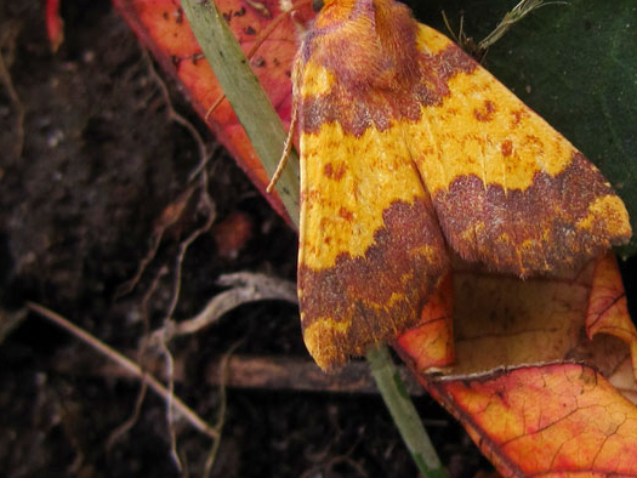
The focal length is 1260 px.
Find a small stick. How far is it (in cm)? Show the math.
Location: (126, 365)
Edge pixels: (29, 302), (216, 433)
Span in pixels = √((216 - 29)² + (433 - 302)²) = 228 px
Physical span ≈ 1.3 cm
Distance from the camera = focal length × physical span / span in pixels = 1260 × 1.3 / 228 = 7.2 cm
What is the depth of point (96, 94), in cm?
7.5
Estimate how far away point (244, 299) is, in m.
0.072
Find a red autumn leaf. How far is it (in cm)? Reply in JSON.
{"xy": [569, 394], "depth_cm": 6.1}
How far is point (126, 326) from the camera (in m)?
0.075
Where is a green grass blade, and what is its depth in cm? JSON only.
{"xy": [252, 100], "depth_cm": 6.1}
